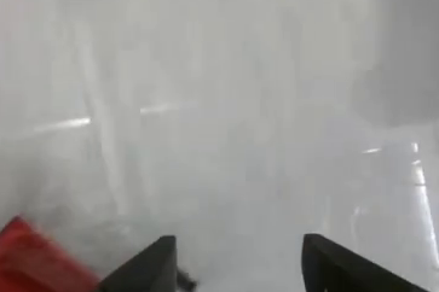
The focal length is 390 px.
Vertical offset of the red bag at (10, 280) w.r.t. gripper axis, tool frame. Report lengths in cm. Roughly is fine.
1 centimeter down
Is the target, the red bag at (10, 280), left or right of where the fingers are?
Left
